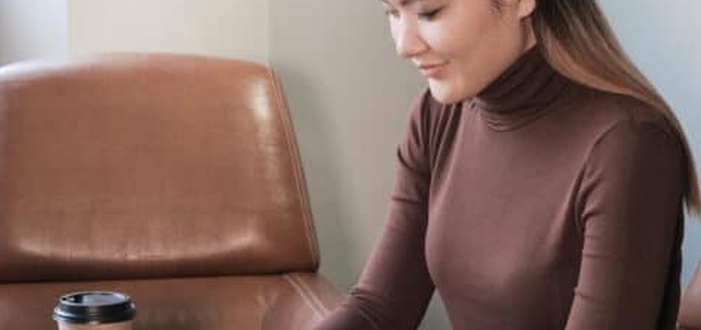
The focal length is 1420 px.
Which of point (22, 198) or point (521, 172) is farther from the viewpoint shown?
point (22, 198)

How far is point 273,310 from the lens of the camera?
2.28 meters

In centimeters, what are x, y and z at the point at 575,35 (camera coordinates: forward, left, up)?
(151, -24, 14)

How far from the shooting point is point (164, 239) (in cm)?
232

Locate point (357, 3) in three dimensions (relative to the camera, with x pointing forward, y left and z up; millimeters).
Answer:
(2936, -14, 332)

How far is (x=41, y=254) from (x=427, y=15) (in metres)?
1.00

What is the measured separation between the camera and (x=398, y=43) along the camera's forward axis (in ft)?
5.03

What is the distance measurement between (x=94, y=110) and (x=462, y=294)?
948mm

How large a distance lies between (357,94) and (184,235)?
2.45ft

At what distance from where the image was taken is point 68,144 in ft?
7.64

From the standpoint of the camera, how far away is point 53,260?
228 centimetres

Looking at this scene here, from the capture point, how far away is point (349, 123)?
9.83 ft

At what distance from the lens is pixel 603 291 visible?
1.38 meters

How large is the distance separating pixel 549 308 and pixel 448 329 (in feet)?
4.50

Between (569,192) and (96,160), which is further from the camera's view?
(96,160)

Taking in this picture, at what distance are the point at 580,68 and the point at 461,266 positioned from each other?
0.88ft

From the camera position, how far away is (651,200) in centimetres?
141

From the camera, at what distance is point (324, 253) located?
313 cm

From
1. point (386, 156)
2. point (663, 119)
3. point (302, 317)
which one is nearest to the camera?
point (663, 119)

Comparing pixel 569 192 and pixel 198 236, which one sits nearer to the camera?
pixel 569 192

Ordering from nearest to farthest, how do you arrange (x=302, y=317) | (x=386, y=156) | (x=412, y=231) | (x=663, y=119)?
1. (x=663, y=119)
2. (x=412, y=231)
3. (x=302, y=317)
4. (x=386, y=156)

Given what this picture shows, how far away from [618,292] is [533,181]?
21 centimetres

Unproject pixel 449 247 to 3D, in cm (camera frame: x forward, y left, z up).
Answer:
(163, -11, -9)
